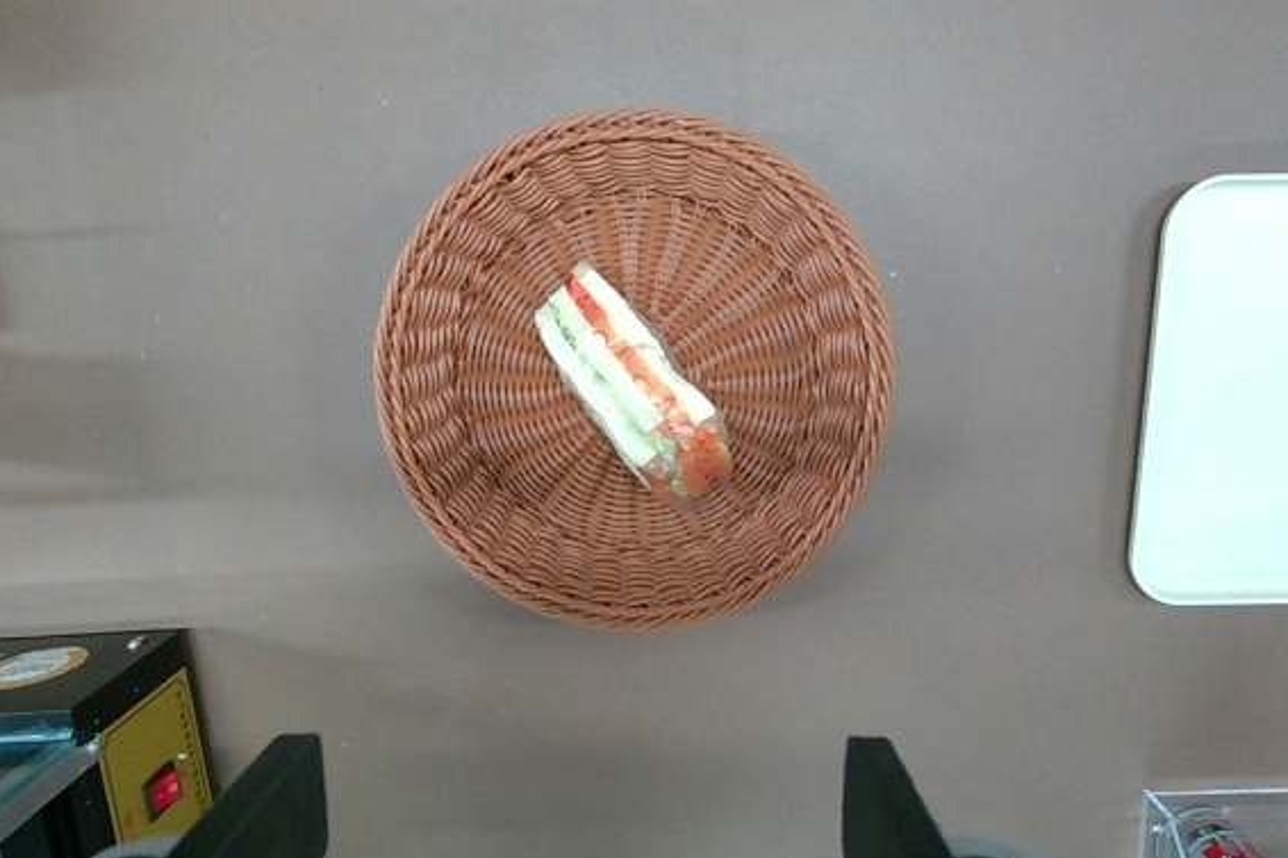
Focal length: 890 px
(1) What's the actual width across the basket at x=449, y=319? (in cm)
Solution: 29.1 cm
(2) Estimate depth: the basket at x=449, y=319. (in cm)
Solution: 52.7 cm
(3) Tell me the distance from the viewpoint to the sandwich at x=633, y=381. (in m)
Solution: 0.449 m
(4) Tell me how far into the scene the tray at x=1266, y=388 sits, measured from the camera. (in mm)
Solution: 542 mm
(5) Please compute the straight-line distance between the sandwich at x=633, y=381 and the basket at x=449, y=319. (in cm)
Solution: 14.4 cm
